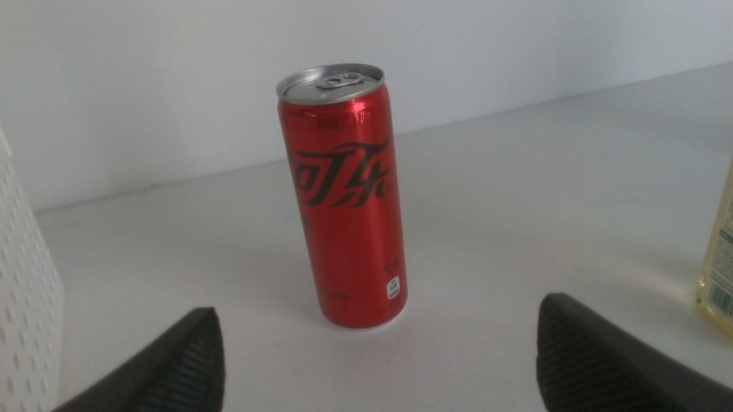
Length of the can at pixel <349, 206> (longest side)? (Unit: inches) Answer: About 5.9 in
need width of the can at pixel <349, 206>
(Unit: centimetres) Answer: About 5.4 cm
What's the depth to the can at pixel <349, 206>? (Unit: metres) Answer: About 0.258 m
